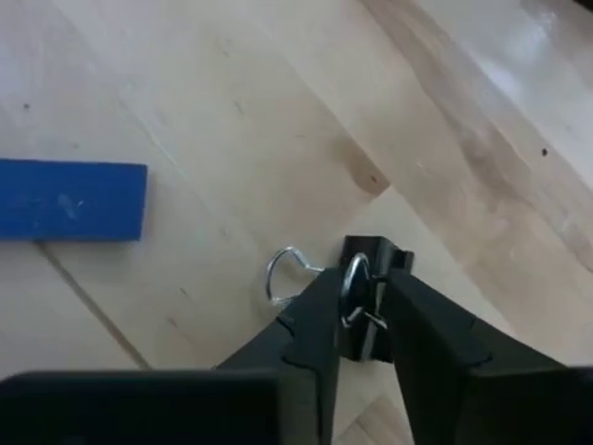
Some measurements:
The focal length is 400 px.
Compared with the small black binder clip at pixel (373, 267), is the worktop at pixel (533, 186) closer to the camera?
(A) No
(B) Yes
A
